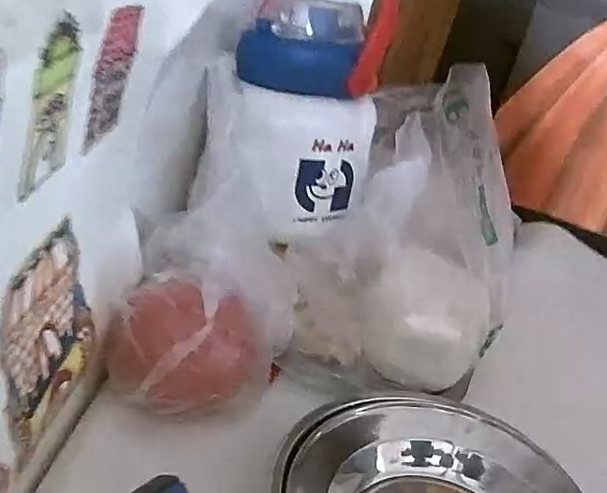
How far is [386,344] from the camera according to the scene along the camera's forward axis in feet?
1.268

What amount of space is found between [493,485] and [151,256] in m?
0.225

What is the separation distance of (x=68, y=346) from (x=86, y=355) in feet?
0.073

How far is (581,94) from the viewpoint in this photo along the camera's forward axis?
0.836 meters

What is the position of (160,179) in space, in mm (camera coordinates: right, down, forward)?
(-83, -40, 401)

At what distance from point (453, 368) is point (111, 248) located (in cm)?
20.3

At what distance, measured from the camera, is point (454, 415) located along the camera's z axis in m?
0.369

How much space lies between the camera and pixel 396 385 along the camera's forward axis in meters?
0.398

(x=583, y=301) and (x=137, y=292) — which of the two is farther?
(x=583, y=301)

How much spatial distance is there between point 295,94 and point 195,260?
0.124 metres

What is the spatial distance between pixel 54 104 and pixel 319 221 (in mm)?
230

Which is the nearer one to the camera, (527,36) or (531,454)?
(531,454)

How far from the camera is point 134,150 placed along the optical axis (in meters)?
0.351

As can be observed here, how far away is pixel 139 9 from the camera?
0.286m

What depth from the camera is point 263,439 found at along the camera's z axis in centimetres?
36.5

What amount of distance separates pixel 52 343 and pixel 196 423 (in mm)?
99

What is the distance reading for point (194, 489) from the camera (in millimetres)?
326

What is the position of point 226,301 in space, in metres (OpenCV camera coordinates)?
(-0.039, 0.027, 0.347)

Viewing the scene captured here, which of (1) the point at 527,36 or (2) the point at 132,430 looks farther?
(1) the point at 527,36

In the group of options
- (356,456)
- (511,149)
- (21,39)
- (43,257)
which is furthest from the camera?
(511,149)

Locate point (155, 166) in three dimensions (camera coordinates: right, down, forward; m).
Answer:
(-0.084, -0.046, 0.390)

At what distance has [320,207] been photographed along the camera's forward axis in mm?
445

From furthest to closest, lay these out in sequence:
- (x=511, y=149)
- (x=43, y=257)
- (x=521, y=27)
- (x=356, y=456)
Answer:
1. (x=511, y=149)
2. (x=521, y=27)
3. (x=356, y=456)
4. (x=43, y=257)
